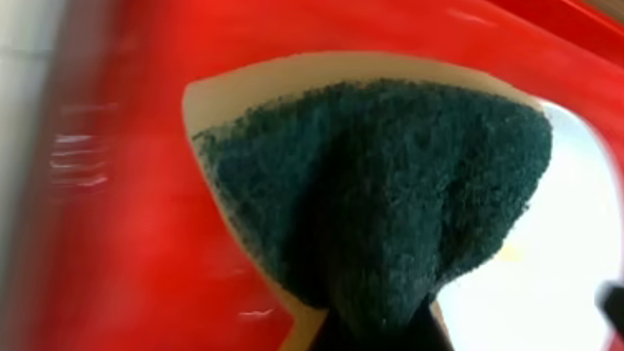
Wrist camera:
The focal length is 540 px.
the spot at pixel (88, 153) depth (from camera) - 0.165 m.
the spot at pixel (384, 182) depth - 0.081 m.
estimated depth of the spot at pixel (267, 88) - 0.184 m.
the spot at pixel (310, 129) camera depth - 0.082 m.
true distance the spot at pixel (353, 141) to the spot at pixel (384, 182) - 0.008 m.
